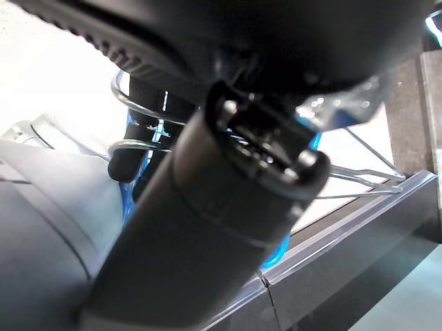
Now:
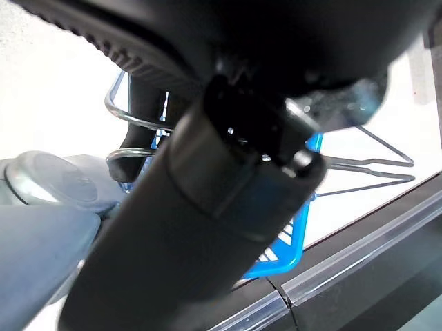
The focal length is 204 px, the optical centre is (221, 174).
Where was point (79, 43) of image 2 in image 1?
hidden
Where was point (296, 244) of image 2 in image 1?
hidden
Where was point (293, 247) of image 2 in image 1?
hidden
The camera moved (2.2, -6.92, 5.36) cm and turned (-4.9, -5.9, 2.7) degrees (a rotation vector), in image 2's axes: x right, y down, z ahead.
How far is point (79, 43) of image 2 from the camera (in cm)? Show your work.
Match in image 1: hidden, so can't triangulate
Estimated depth ≈ 38.3 cm
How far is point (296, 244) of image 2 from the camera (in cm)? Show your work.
Match in image 1: hidden, so can't triangulate
Estimated depth ≈ 32.6 cm
